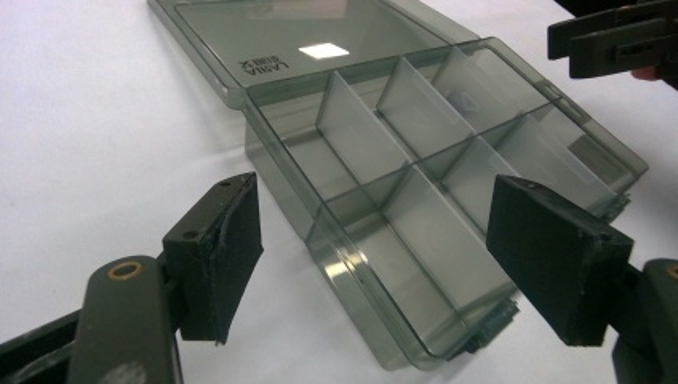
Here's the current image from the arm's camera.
1. checking depth order, the point at (501, 28) or the point at (659, 216) nearer the camera?
point at (659, 216)
2. Am I right that the point at (547, 210) is closer to the camera than the point at (56, 196), or not? Return a boolean.
True
3. For this image, is the camera closer to the point at (234, 218) or not, when compared with the point at (127, 79)? Return a boolean.
True
